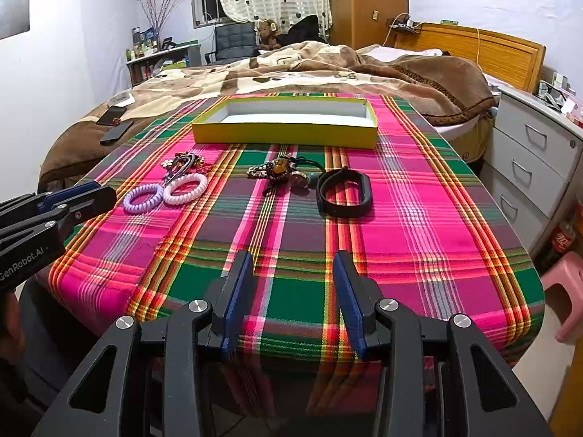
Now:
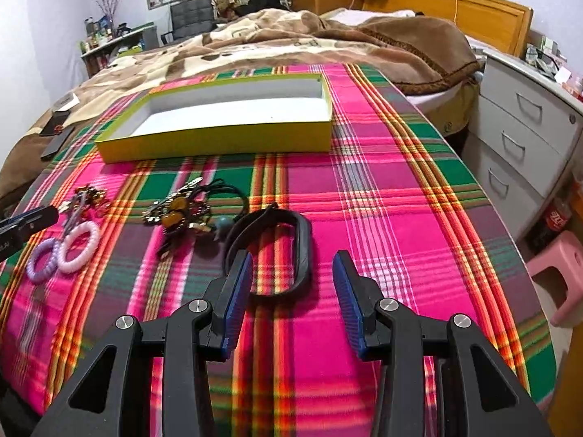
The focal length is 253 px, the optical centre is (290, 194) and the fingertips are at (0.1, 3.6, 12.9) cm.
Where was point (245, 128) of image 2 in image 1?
[320, 127]
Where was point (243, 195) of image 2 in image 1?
[320, 166]
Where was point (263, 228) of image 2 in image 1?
[336, 183]
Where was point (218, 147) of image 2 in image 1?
[297, 138]
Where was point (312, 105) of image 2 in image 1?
[359, 120]
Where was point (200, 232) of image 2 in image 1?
[300, 178]
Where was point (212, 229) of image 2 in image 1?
[306, 178]
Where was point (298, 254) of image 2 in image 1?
[363, 190]
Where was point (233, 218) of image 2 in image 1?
[318, 174]
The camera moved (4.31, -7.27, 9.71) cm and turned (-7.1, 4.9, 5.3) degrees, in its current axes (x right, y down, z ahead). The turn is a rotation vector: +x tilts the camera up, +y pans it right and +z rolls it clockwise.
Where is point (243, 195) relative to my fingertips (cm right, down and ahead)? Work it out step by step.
Match in image 1: (320, 166)
Lens distortion: small
Corrected for the turn = (320, 166) rotated by (7.1, -4.9, -5.3) degrees = (294, 132)
Parallax in y = 132 - 195 = -63 px
Pixels from centre = 132 - 194 = -62 px
Depth = (focal length × move down - pixels from centre × move ahead) / parallax = (253 × (-7.27) - (-62) × 9.71) / (-63) = (-1839.31 - (-602.02)) / (-63) = -1237.29 / (-63) = 19.6 cm
Right of the camera = (x - centre x) × depth / focal length = (243 - 290) × 19.6 / 253 = -3.6 cm
Down from the camera = (y - centre y) × depth / focal length = (195 - 194) × 19.6 / 253 = 0.1 cm
From the fingertips = (right, down, depth) - fingertips = (-3.6, 0.1, 19.6) - (0.1, 3.6, 12.9) = (-3.7, -3.5, 6.7) cm
Between the fingers? no
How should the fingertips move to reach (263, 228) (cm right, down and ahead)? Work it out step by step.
Match in image 1: (336, 183)
Lens distortion: small
Corrected for the turn = (336, 183) rotated by (7.1, -4.9, -5.3) degrees = (312, 148)
Parallax in y = 148 - 228 = -80 px
Pixels from centre = 148 - 194 = -46 px
Depth = (focal length × move down - pixels from centre × move ahead) / parallax = (253 × (-7.27) - (-46) × 9.71) / (-80) = (-1839.31 - (-446.66)) / (-80) = -1392.65 / (-80) = 17.4 cm
Right of the camera = (x - centre x) × depth / focal length = (263 - 290) × 17.4 / 253 = -1.9 cm
Down from the camera = (y - centre y) × depth / focal length = (228 - 194) × 17.4 / 253 = 2.3 cm
From the fingertips = (right, down, depth) - fingertips = (-1.9, 2.3, 17.4) - (0.1, 3.6, 12.9) = (-2.0, -1.3, 4.5) cm
Between the fingers? no
